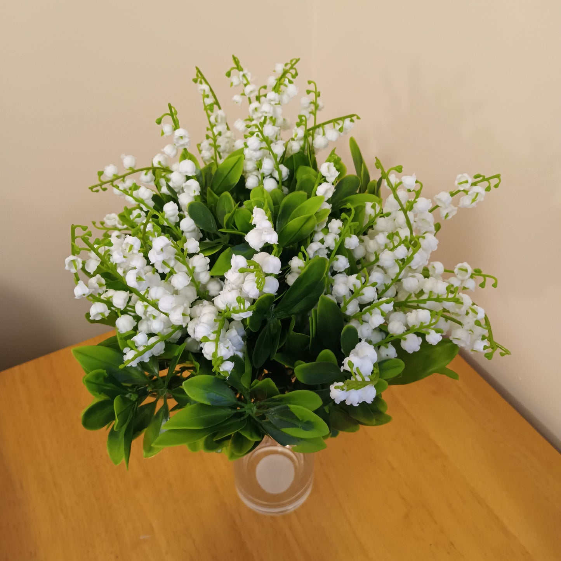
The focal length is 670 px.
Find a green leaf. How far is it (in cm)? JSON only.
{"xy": [108, 363], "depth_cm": 48.1}
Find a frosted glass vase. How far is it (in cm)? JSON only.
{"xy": [273, 478], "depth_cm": 65.9}
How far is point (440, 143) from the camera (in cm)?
67.8
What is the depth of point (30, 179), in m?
0.794
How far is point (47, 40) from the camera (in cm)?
71.3
